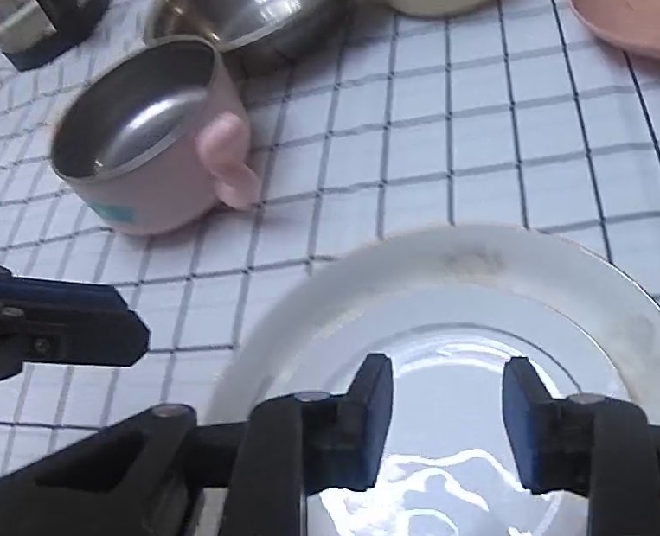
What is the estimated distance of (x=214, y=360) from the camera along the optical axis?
0.34 meters

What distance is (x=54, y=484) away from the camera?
7.6 cm

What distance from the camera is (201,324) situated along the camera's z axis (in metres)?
0.36

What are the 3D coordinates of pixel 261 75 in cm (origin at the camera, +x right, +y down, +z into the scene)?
(-5.4, -14.3, 47.0)

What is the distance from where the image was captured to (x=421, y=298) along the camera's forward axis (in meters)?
0.29

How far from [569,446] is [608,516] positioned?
30 mm

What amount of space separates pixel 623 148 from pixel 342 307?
0.17m

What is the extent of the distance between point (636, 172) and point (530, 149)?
0.06 meters

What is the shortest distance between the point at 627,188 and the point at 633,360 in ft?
0.36

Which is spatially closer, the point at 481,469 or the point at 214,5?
the point at 481,469

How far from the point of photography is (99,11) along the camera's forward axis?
0.65 metres

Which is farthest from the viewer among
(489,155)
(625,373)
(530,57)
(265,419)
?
(530,57)

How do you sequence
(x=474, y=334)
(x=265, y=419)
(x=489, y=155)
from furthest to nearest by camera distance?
(x=489, y=155)
(x=474, y=334)
(x=265, y=419)

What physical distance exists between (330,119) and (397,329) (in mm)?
176

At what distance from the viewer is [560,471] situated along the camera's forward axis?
92mm

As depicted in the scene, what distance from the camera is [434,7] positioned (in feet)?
1.40

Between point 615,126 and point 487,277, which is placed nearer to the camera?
point 487,277

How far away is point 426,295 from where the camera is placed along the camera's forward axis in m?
0.29

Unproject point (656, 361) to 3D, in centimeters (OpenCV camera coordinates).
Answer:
(12.5, 3.8, 22.6)

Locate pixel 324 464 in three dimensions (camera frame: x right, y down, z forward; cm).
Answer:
(-0.2, 3.0, 9.7)

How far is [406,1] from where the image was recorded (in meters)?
0.43

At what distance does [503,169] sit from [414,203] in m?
0.05

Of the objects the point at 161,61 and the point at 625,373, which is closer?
the point at 625,373
